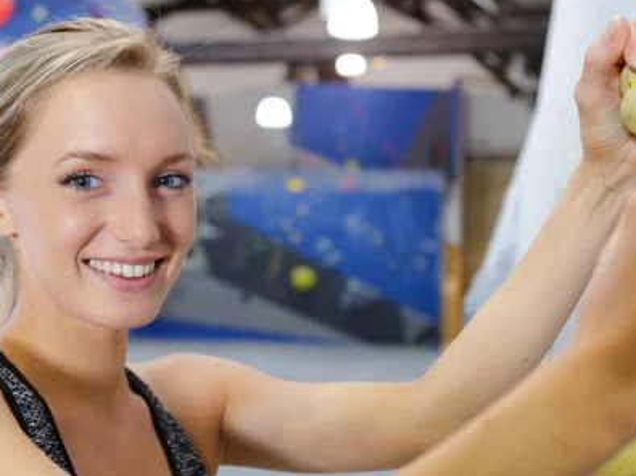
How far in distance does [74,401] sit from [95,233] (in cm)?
20

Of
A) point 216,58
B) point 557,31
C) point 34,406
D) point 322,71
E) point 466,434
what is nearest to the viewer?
point 466,434

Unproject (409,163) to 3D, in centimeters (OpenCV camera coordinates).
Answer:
(70, -57, 743)

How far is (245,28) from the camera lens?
9.17 metres

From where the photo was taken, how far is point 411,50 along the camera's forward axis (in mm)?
6721

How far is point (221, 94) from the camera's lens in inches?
309

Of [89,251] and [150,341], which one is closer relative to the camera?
[89,251]

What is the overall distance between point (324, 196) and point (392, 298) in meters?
0.93

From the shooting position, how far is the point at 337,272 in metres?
7.40

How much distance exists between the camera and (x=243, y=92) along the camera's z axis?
7759mm

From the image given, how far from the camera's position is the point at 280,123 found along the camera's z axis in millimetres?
7251

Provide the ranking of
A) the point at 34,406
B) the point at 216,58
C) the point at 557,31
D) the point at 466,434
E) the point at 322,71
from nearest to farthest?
the point at 466,434
the point at 34,406
the point at 557,31
the point at 216,58
the point at 322,71

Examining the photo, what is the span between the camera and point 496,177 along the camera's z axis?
8.05 m

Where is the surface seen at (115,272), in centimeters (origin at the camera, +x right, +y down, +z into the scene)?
(-19, 3, 92)

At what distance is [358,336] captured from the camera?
7456 mm

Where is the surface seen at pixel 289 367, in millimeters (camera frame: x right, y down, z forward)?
(-174, 777, 5787)

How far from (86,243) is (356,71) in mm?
6120

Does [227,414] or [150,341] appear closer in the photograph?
[227,414]

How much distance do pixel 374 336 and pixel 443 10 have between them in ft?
11.7

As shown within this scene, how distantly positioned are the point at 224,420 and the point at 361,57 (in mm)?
5913

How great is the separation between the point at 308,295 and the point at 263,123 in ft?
4.43

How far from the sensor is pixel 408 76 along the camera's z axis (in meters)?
8.90

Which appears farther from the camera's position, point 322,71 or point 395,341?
point 322,71
